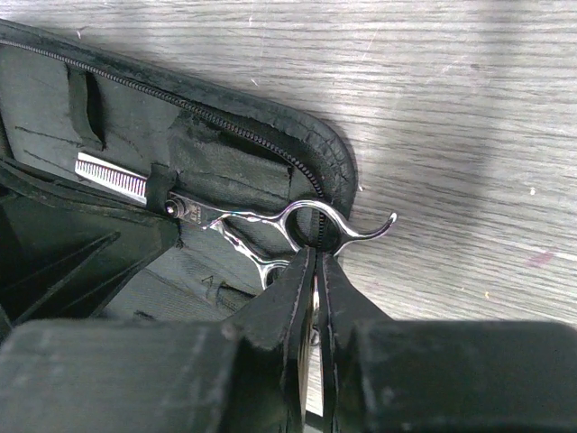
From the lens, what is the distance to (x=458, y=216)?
0.422 ft

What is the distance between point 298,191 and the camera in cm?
15.0

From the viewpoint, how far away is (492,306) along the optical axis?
0.436 ft

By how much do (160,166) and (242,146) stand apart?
0.162 ft

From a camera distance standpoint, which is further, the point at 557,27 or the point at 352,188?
the point at 352,188

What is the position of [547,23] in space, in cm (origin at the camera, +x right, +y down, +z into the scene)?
(7.0, -5.2, 9.9)

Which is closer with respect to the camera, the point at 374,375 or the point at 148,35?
the point at 374,375

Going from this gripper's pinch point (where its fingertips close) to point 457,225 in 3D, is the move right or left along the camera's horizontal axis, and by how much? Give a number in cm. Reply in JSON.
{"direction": "right", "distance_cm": 4.9}

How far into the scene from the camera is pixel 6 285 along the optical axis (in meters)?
0.131

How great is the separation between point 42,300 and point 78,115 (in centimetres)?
9.5

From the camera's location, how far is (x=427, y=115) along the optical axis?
0.404ft

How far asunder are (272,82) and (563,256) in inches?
4.60

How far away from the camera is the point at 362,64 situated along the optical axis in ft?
0.421

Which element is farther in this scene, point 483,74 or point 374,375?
point 483,74

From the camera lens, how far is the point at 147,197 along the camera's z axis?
18.6 cm

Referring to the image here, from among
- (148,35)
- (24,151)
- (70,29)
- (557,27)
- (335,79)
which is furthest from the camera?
(24,151)

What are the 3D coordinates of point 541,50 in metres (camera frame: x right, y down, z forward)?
(0.070, -0.046, 0.102)

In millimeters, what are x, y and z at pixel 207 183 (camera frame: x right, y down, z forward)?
(-34, -14, 172)

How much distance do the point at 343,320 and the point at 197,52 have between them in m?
0.129

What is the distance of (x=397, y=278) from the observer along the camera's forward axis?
0.149 meters

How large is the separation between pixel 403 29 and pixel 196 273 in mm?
144

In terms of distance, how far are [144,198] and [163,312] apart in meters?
0.070

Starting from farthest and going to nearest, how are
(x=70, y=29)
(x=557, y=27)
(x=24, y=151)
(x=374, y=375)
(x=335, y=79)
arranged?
(x=24, y=151) → (x=70, y=29) → (x=335, y=79) → (x=557, y=27) → (x=374, y=375)

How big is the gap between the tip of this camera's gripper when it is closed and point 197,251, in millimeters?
68

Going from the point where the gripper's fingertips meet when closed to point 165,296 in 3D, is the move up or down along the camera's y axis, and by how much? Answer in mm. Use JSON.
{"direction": "down", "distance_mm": 26}

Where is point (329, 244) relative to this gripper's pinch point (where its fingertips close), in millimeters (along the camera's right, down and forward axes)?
(7, -6, 1)

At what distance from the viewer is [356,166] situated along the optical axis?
14.2 cm
